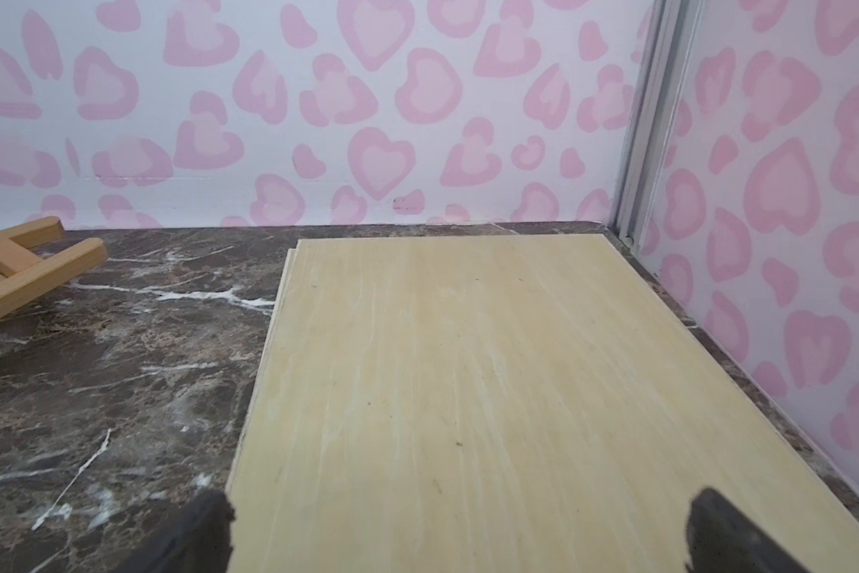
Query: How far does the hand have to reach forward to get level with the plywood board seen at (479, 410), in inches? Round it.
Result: 6
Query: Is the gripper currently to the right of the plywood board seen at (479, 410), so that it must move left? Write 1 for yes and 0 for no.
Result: 0
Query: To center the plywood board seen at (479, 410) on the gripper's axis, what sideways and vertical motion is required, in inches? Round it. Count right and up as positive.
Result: 1, -4
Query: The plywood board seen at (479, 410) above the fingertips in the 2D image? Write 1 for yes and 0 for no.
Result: 1
